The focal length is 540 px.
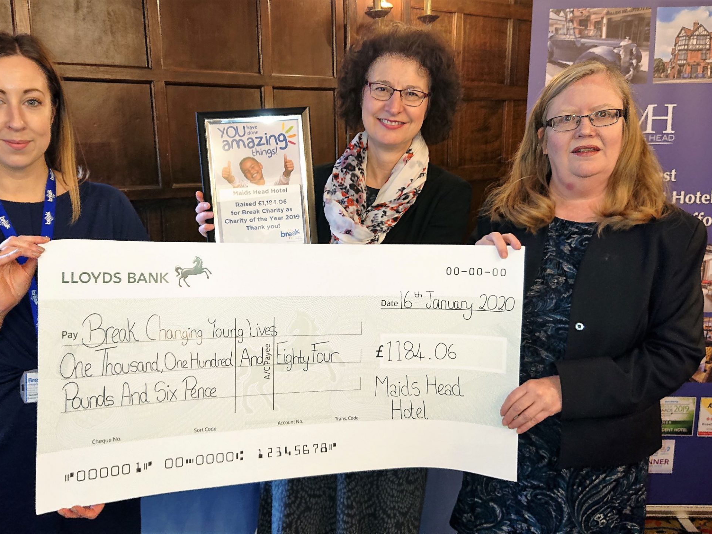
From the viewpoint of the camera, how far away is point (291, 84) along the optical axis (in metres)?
3.02

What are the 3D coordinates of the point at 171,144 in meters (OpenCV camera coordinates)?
(-0.94, -0.62, 2.71)

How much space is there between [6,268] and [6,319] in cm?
20

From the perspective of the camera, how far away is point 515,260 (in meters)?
1.27

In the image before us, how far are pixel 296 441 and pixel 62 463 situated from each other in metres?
0.49

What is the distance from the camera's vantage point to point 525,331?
4.39ft

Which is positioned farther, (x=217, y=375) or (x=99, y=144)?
(x=99, y=144)

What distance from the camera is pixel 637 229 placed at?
1.32 meters

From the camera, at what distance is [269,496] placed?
142 centimetres

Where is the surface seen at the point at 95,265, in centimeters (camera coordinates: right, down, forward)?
(-54, 0, 109)

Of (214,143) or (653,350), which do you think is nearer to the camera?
(653,350)

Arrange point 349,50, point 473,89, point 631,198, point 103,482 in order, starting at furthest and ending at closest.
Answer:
point 473,89
point 349,50
point 631,198
point 103,482

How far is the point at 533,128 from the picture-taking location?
147cm

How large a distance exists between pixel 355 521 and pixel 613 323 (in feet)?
2.51

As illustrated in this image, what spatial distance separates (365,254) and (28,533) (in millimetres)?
1017

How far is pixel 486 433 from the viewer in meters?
1.28

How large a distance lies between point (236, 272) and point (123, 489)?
1.69 feet

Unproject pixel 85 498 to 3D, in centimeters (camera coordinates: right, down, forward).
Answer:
(-56, 48, 110)

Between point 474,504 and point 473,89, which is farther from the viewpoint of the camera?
point 473,89

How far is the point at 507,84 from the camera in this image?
4.09 meters

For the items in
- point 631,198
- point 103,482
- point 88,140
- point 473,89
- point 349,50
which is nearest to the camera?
point 103,482

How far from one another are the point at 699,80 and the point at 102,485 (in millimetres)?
2577

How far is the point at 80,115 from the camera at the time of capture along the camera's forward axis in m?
2.44
